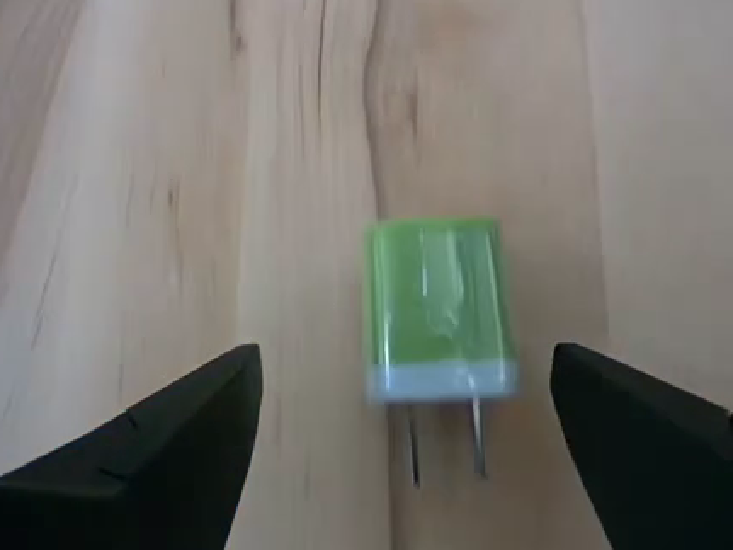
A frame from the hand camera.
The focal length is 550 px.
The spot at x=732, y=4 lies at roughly 140 millimeters from the camera.
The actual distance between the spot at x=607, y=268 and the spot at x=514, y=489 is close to 55 millimeters.
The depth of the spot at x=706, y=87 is 136 millimeters.
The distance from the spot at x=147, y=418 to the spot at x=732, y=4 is 166 millimeters.
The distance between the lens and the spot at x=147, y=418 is 72 millimeters.
